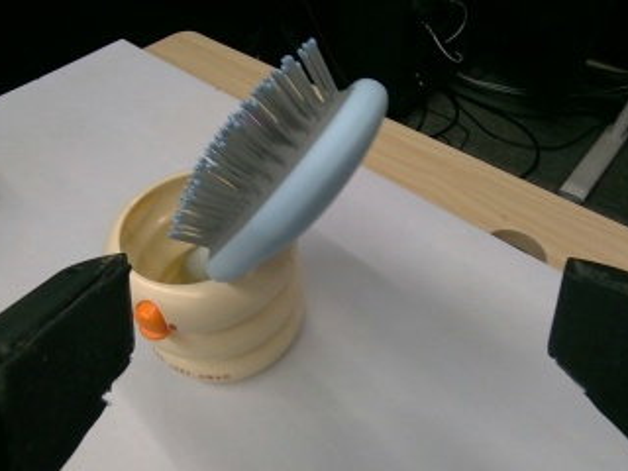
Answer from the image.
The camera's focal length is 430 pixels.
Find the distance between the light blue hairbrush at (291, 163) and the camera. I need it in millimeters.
117 mm
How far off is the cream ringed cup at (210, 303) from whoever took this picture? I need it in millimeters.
196 mm
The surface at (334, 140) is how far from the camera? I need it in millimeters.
112 mm
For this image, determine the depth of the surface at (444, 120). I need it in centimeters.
154.5 cm
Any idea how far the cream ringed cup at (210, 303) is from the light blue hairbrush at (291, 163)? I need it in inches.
4.1 in
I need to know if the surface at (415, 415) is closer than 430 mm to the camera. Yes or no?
yes
